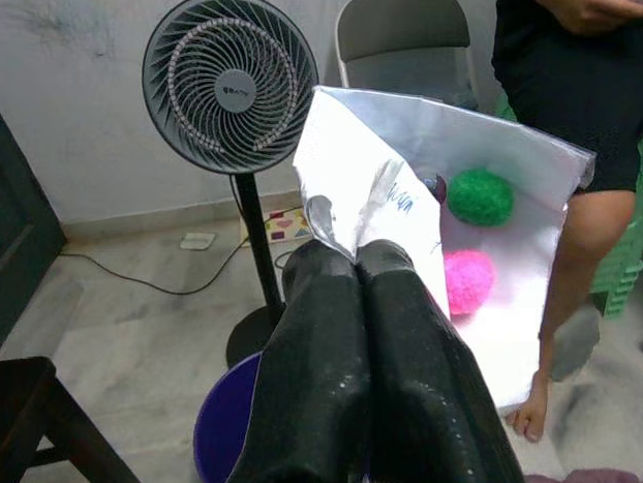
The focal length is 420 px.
Is pixel <480, 380> more remote from the camera than the silvery plastic packet located at <469, 142>? No.
What is the distance between the camera and pixel <198, 451>? Measure in centimeters. Tell me briefly. 56.3 cm from the camera.
If I'm looking through this camera, how far away is pixel <138, 475>? Measure in centimeters. Answer in a sentence. The camera is 82.6 cm from pixel <138, 475>.
From where this photo was taken, how far away is pixel <624, 126>? Measure in centimeters. Tell me briefly. Estimated at 61.9 cm.
